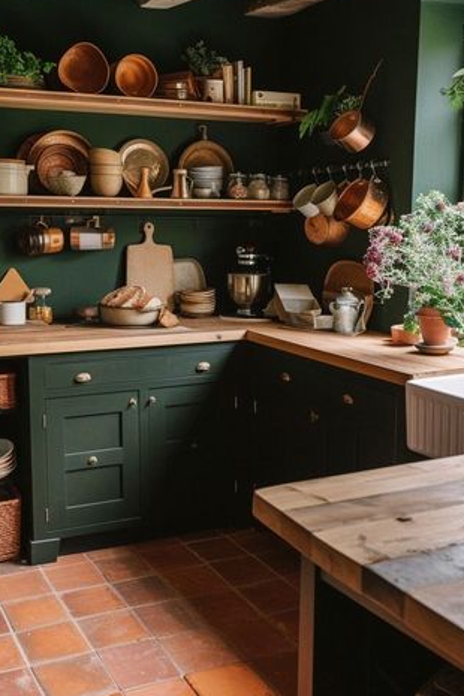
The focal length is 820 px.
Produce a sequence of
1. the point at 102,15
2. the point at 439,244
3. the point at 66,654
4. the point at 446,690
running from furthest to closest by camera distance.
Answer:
the point at 102,15, the point at 439,244, the point at 66,654, the point at 446,690

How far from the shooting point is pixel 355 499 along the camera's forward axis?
1525mm

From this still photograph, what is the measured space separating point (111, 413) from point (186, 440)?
41cm

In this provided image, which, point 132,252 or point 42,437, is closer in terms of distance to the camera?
point 42,437

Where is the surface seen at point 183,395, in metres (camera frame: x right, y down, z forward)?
(-0.23, 0.22, 3.86)

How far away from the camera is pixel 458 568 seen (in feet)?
4.17

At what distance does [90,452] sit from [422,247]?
1.71m

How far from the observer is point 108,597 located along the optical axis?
11.1ft

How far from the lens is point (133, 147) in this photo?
4.31 metres

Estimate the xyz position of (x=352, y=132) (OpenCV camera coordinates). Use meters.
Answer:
(0.57, -1.03, 3.87)

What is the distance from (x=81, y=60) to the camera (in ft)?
13.3

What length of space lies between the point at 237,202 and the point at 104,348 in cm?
115

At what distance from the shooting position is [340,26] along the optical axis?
165 inches

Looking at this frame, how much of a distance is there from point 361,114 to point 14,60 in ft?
5.52

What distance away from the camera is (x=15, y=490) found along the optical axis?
12.4 feet

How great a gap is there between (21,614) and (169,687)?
77 centimetres

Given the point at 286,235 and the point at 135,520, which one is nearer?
the point at 135,520

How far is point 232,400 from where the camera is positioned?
13.1 feet

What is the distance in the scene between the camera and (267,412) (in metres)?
3.90

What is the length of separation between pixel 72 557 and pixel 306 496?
2.48 m

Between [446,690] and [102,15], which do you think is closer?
[446,690]

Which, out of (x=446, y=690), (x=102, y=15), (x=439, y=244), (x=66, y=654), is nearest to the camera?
(x=446, y=690)

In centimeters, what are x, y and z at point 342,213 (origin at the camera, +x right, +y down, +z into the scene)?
(54, -66, 401)
